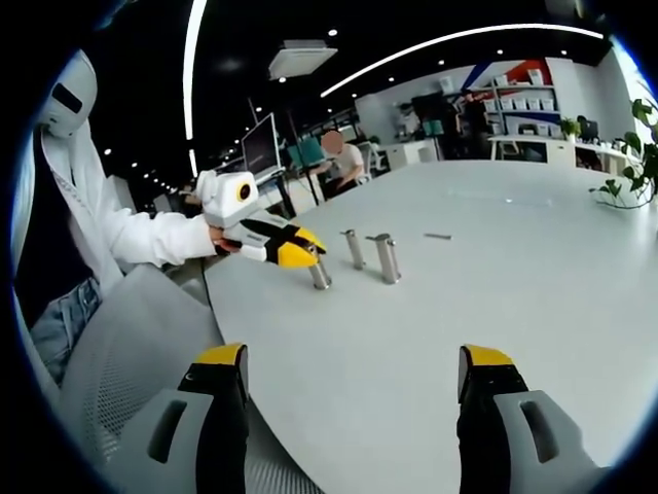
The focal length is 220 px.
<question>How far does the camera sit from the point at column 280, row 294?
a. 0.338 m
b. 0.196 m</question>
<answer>a</answer>
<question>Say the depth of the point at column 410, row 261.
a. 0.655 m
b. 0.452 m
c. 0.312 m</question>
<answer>c</answer>
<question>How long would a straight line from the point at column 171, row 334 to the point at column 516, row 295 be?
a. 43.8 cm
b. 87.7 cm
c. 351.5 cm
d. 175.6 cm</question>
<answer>a</answer>
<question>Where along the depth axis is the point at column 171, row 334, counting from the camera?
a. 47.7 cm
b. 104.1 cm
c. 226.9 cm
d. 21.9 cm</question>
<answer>d</answer>
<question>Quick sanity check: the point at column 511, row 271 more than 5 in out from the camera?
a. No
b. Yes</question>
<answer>b</answer>
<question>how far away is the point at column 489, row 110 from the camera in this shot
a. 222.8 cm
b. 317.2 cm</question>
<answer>b</answer>
